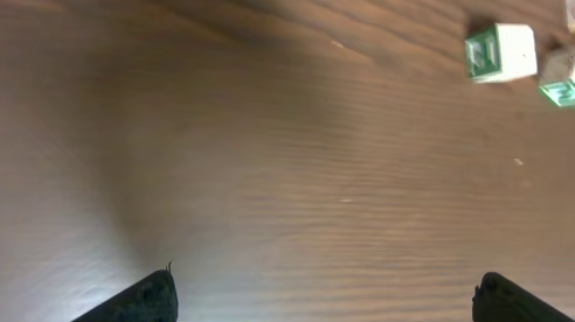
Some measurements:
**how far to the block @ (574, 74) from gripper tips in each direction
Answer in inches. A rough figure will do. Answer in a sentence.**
Move 7 inches to the right, 0 inches up and 8 inches forward.

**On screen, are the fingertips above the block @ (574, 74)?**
No.

